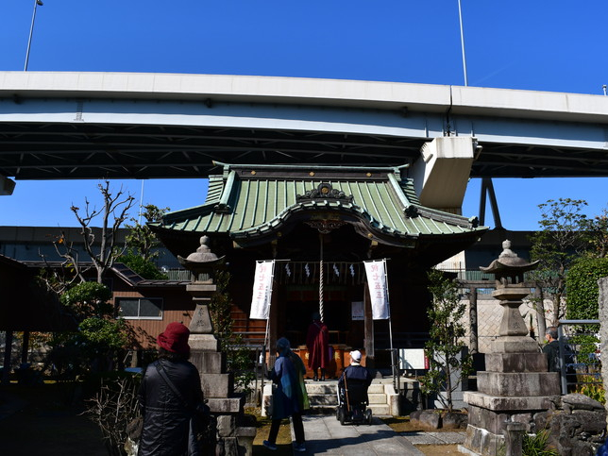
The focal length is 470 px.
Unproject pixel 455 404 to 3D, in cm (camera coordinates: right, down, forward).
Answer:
(398, 464, 1250)

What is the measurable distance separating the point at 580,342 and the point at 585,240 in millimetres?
15326

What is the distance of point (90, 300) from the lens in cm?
1711

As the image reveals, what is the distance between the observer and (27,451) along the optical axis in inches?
366

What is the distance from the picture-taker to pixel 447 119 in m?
25.7

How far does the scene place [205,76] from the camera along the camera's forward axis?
79.9 feet

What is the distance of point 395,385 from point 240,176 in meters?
10.2

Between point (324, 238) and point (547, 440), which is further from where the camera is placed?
point (324, 238)

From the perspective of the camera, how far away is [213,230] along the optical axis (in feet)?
47.6

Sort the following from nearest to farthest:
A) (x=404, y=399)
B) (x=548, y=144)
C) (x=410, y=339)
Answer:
(x=404, y=399), (x=410, y=339), (x=548, y=144)

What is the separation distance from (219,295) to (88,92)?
1710cm

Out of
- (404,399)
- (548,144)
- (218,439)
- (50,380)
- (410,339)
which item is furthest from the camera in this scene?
(548,144)

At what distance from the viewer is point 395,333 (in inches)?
601

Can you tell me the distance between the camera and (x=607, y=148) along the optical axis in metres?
25.7

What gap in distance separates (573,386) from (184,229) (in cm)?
1118

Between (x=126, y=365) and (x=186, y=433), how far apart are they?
1787 centimetres

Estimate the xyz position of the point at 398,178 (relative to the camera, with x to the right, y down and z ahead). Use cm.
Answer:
(380, -197, 1903)

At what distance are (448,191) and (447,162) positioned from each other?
209cm

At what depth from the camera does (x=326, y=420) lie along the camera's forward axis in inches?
422

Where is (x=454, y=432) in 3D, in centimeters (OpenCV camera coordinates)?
(319, 434, 1007)

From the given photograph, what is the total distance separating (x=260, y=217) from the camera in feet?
52.6

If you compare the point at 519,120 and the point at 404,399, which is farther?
the point at 519,120

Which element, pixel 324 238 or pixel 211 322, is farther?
pixel 324 238
